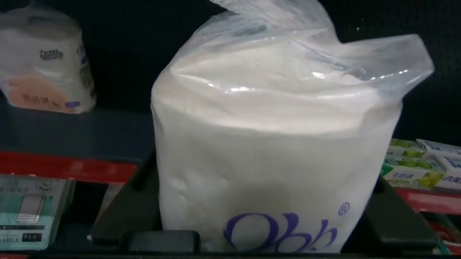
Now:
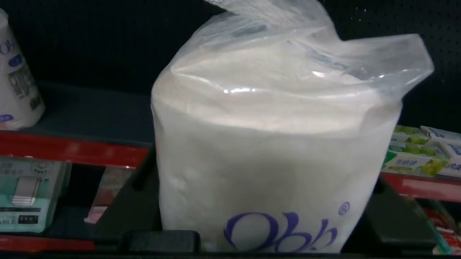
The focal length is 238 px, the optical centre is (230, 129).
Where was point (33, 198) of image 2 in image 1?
[37, 216]
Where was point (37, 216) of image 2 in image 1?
[40, 234]
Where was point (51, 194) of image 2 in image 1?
[55, 211]
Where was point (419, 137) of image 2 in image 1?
[415, 150]
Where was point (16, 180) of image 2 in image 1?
[22, 198]
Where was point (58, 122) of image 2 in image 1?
[64, 142]
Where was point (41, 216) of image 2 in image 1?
[44, 233]
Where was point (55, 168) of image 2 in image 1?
[59, 186]
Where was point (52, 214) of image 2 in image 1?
[55, 231]
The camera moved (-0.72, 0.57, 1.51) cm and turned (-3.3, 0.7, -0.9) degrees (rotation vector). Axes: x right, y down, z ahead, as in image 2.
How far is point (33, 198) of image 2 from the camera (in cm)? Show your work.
Same point in image 1: (37, 216)
Lens distortion: small
Without the rotation = (37, 216) rotated by (3.3, -0.7, 0.9) degrees = (35, 199)
Parallax in x = 35 - 33 = 2 px, too small to triangulate
Depth by eye ≈ 62.9 cm
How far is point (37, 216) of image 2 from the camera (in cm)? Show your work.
Same point in image 1: (40, 234)
Lens distortion: small
Without the rotation = (40, 234) rotated by (3.3, -0.7, 0.9) degrees = (38, 216)
Parallax in x = 38 - 37 = 1 px, too small to triangulate
Depth by eye ≈ 61.7 cm
